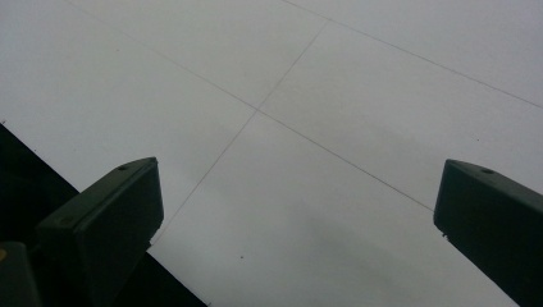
<question>Which one is closer up, the spot at (315,70) or the spot at (267,232)?</question>
<answer>the spot at (267,232)</answer>
<question>Which one is closer up, the spot at (325,146) or the spot at (311,36)?</question>
<answer>the spot at (325,146)</answer>
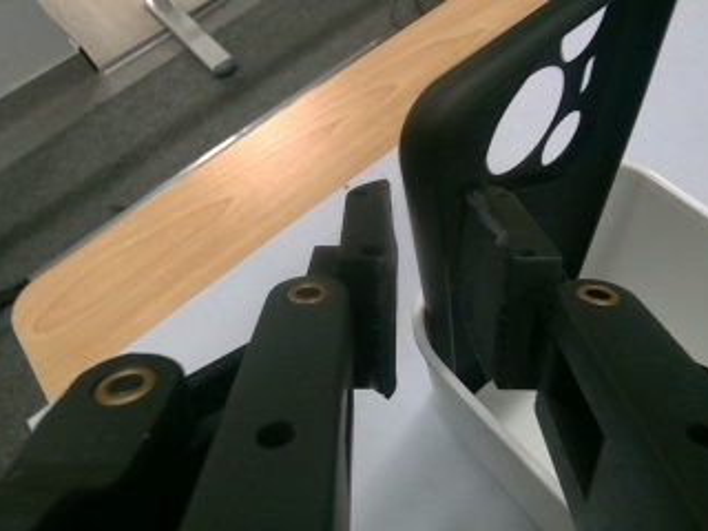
<question>Which one is closer up, the spot at (122,215) or the spot at (375,144)?</question>
<answer>the spot at (375,144)</answer>
<question>Which one is closer up, the spot at (107,21) or the spot at (224,215)?</question>
<answer>the spot at (224,215)</answer>
